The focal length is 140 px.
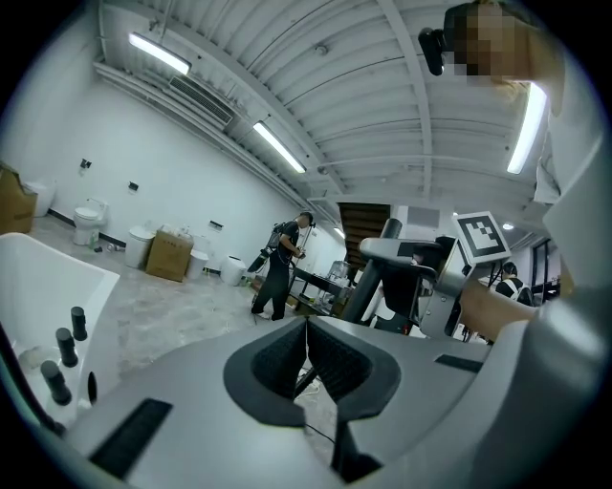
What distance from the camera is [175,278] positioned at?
1693mm

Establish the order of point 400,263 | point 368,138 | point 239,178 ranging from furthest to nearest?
point 239,178
point 368,138
point 400,263

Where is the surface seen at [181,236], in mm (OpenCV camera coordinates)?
(-1832, -156, 1766)

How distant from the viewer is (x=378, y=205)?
3.03 meters

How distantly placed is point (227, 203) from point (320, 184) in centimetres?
221.2

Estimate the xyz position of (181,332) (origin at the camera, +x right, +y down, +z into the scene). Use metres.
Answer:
(-1.106, 0.776, 0.944)

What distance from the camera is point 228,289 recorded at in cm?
243.6

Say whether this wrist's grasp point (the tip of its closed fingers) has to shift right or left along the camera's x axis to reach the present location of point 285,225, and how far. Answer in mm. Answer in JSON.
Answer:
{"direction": "left", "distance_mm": 267}

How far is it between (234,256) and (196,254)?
1078mm

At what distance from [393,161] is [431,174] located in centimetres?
62.5

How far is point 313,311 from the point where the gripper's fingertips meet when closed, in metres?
2.52

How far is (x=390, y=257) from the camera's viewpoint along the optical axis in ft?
0.54

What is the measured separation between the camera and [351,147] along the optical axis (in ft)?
6.38

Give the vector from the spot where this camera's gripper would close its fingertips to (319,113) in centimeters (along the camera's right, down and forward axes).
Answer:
(20.1, -186.5, 142.2)

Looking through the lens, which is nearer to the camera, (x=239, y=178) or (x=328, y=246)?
(x=239, y=178)

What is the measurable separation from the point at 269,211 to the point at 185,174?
2077 mm

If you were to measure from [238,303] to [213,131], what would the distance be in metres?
3.00

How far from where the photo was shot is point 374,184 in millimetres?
2594

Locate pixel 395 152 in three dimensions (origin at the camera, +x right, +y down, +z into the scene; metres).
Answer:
(1.311, -1.367, 1.659)

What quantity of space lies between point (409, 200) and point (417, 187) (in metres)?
0.29

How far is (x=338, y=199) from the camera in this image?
3.23 metres

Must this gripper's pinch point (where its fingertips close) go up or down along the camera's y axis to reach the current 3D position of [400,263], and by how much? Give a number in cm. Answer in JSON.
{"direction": "up", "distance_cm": 3.3}

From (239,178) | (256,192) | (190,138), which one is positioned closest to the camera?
(190,138)

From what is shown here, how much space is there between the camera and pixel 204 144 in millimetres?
2146

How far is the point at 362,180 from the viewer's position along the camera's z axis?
103.49 inches

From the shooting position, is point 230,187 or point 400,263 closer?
point 400,263
